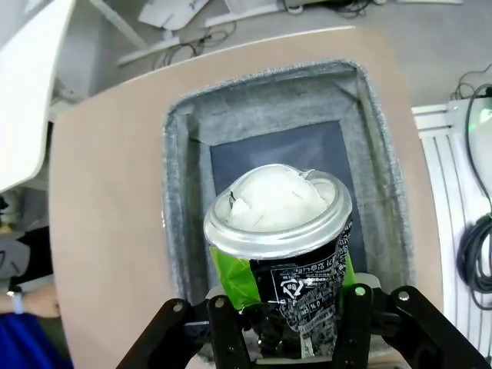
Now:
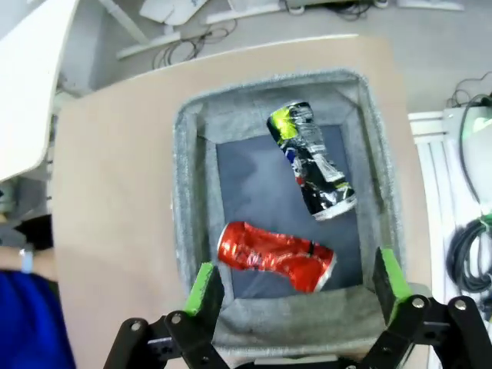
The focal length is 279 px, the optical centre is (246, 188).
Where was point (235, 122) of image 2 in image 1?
[229, 122]
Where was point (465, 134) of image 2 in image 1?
[471, 126]
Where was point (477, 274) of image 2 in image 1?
[488, 273]
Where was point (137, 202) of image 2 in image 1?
[132, 209]
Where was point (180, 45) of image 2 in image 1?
[179, 50]
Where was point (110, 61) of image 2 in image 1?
[110, 68]
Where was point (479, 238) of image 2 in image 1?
[490, 235]
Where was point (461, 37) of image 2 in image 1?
[462, 30]
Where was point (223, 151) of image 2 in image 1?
[217, 153]
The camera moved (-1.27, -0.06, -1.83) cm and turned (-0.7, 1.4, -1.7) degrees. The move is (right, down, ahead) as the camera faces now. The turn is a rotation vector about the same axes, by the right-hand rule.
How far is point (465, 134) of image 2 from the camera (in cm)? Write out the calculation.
Same point in image 1: (471, 126)
Lens distortion: too large to triangulate
Depth by eye: about 39.0 cm
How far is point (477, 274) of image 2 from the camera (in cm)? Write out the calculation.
Same point in image 1: (488, 273)
Lens distortion: too large to triangulate
Depth by eye: about 37.0 cm
